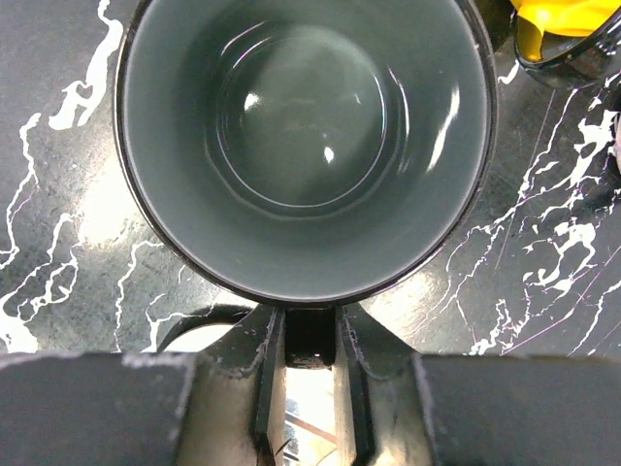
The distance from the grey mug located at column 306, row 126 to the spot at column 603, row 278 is 19.2cm.
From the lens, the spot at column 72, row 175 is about 16.6cm away.
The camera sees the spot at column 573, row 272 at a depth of 20.9cm.
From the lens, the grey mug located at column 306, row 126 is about 13.9cm away.
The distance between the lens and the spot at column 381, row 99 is 13.2cm.
